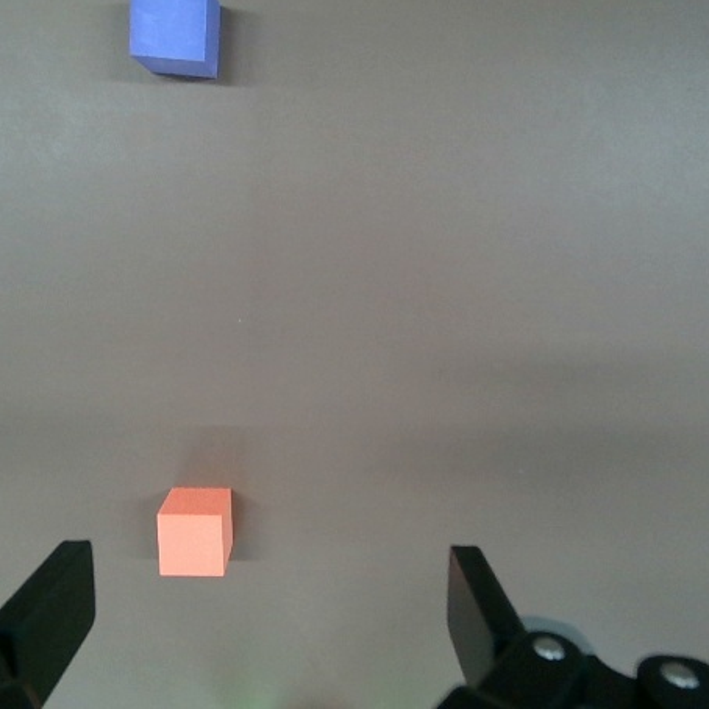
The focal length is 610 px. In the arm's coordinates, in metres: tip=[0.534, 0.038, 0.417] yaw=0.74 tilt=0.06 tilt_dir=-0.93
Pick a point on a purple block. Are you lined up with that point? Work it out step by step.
Purple block: at (175, 27)
Where the gripper would land: (303, 321)
Offset right in the image ~ -0.095 m
Offset up in the image ~ 0.243 m
Image right, in the arm's axes = (cos(yaw), sin(yaw)) = (cos(0.74), sin(0.74)) = (0.738, 0.674)
Image up, in the arm's axes = (-sin(yaw), cos(yaw)) = (-0.674, 0.738)
Move = offset right * image right + offset up * image up = -0.095 * (0.738, 0.674) + 0.243 * (-0.674, 0.738) = (-0.234, 0.115) m
Goal = tip + move = (0.534, 0.038) + (-0.234, 0.115) = (0.300, 0.153) m
Length of the move = sqrt((-0.234)**2 + 0.115**2) = 0.261 m
Lined up (within 0.02 m)? 0.261 >= 0.02, so no
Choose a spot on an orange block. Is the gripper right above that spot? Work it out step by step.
Orange block: at (194, 531)
Where the gripper would land: (303, 321)
Offset right in the image ~ -0.101 m
Offset up in the image ~ -0.187 m
Image right, in the arm's axes = (cos(yaw), sin(yaw)) = (cos(0.74), sin(0.74)) = (0.738, 0.674)
Image up, in the arm's axes = (-sin(yaw), cos(yaw)) = (-0.674, 0.738)
Move = offset right * image right + offset up * image up = -0.101 * (0.738, 0.674) + (-0.187) * (-0.674, 0.738) = (0.052, -0.206) m
Goal = tip + move = (0.534, 0.038) + (0.052, -0.206) = (0.586, -0.168) m
Length of the move = sqrt(0.052**2 + (-0.206)**2) = 0.212 m
Lined up (within 0.02 m)? 0.212 >= 0.02, so no
